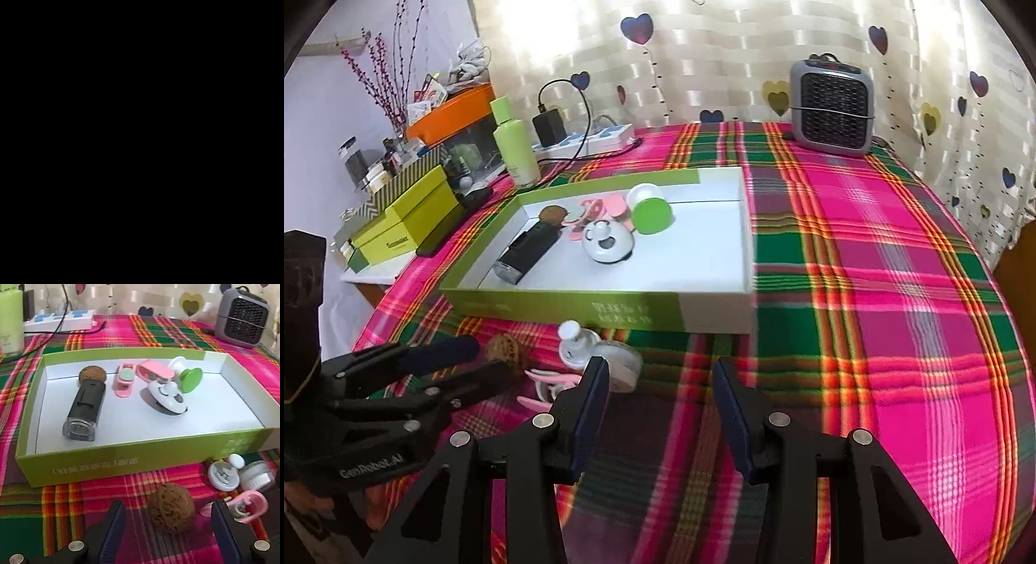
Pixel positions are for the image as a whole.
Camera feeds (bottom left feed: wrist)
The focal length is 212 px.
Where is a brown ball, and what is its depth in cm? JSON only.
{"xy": [172, 508], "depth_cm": 11.9}
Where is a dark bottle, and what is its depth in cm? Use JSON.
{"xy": [84, 408], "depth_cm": 16.1}
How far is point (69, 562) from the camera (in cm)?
6.4
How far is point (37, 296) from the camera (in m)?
0.35
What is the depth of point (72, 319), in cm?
31.2
